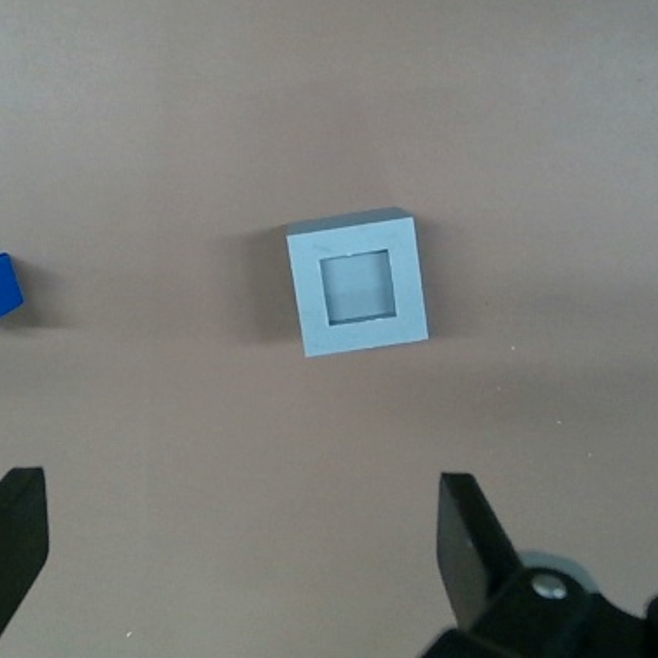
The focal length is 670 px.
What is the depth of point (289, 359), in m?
0.569
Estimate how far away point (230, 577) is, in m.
0.595
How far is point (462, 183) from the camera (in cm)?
54.9
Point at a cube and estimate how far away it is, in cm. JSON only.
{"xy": [355, 261], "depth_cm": 48.6}
